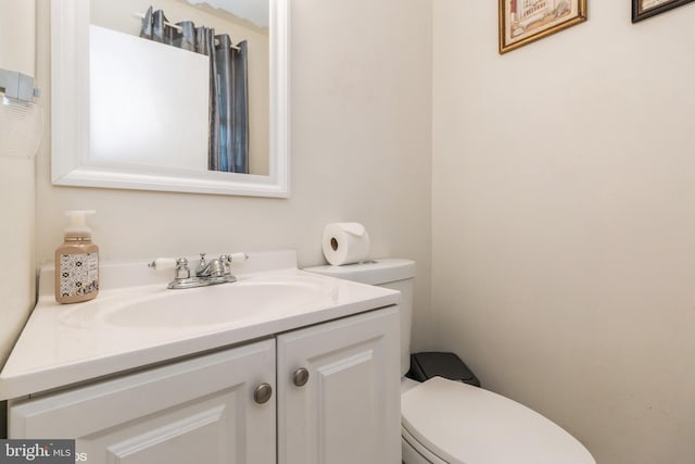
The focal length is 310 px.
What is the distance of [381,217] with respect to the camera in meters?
1.32

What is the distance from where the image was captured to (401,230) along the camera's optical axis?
1.39m

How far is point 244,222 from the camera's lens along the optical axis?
96 cm

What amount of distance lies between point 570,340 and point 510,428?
17.0 inches

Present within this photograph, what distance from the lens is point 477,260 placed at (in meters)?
1.35

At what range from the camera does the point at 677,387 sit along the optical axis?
876 millimetres

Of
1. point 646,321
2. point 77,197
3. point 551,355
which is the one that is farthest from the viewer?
point 551,355

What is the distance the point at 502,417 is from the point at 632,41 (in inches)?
46.4

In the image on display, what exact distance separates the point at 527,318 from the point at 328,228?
0.82 meters

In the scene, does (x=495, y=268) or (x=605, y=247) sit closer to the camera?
(x=605, y=247)

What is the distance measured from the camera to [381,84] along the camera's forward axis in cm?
131

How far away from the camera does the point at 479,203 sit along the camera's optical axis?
1.34 metres

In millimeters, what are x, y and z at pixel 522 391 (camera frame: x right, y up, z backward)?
(669, -609, -1198)

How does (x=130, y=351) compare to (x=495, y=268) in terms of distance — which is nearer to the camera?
(x=130, y=351)

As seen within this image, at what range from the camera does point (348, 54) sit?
1.20 meters

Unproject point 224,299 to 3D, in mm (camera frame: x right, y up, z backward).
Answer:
(-314, -171, -799)

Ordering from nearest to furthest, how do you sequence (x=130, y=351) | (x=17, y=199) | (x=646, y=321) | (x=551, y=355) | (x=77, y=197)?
(x=130, y=351)
(x=17, y=199)
(x=77, y=197)
(x=646, y=321)
(x=551, y=355)

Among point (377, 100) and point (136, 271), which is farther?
point (377, 100)

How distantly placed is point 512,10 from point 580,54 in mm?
349

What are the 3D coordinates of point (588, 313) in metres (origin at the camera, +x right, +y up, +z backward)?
(0.80, -0.27, -1.04)

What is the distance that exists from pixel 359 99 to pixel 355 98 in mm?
23

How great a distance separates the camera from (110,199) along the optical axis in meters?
0.76

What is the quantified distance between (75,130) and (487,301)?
144 centimetres
